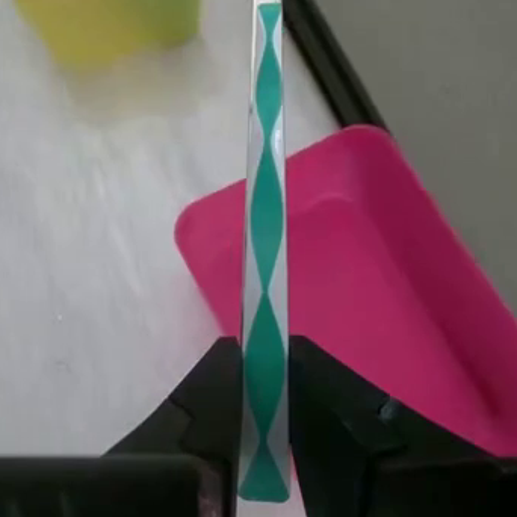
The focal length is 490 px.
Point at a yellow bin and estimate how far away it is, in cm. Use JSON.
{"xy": [111, 24], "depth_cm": 32.5}
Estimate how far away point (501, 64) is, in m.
1.316
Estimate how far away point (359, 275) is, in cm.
30.4
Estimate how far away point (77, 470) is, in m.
0.035
